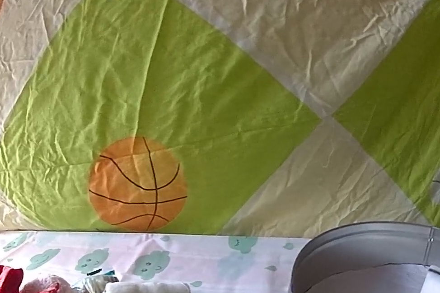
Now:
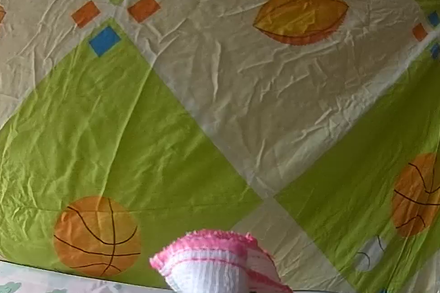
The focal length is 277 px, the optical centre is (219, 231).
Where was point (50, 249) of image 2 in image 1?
[88, 207]
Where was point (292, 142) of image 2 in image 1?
[343, 51]
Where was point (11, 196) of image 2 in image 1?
[40, 158]
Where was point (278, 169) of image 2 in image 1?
[332, 82]
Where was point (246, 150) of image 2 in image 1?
[292, 63]
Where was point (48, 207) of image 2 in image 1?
[79, 160]
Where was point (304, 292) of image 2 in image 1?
[382, 224]
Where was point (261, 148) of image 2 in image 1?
[309, 60]
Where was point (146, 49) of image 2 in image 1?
out of view
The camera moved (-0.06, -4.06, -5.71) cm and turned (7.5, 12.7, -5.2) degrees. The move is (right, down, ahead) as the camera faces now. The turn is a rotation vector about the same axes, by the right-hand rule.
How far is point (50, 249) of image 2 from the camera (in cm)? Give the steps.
Match in image 1: (88, 207)
Lens distortion: too large to triangulate
Depth by eye ≈ 39.1 cm
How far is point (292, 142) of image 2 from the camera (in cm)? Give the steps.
Match in image 1: (343, 51)
Lens distortion: too large to triangulate
Depth by eye ≈ 36.0 cm
